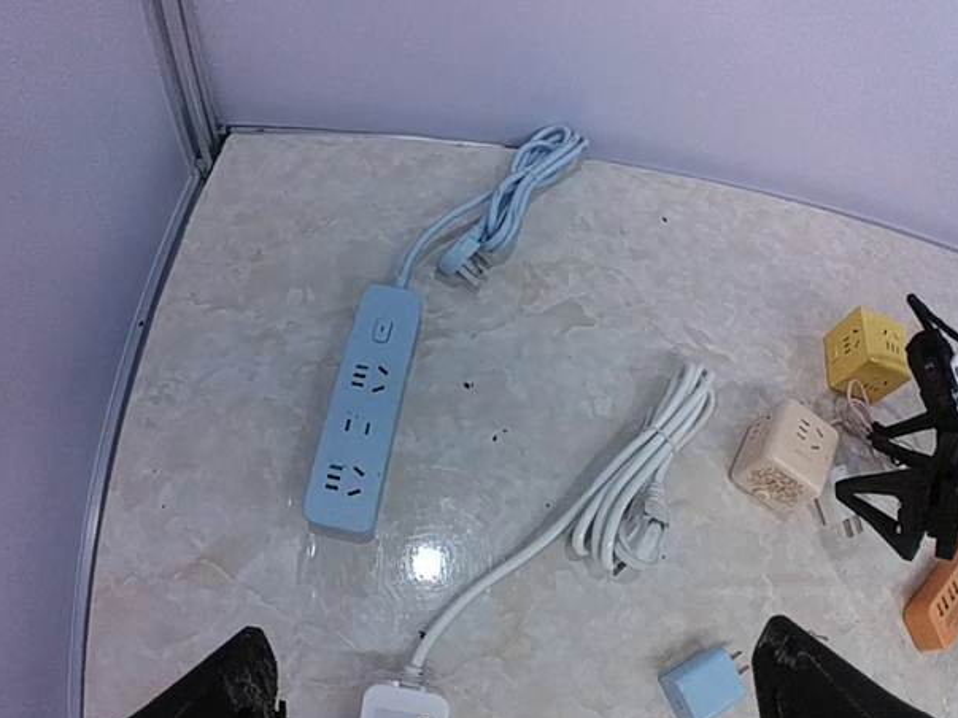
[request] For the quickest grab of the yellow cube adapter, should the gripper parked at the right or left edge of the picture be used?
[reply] right
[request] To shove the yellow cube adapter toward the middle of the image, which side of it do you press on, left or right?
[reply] right
